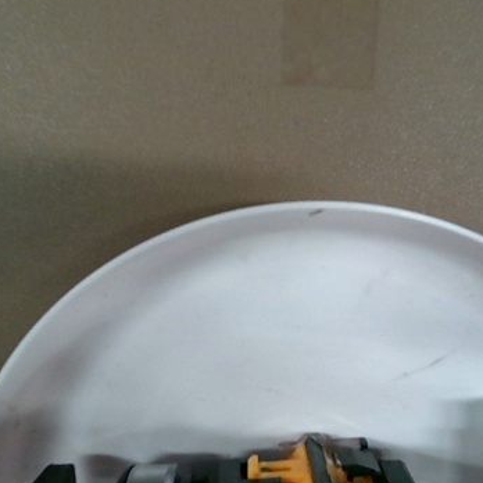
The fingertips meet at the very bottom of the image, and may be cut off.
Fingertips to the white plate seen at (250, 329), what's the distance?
5.2 centimeters
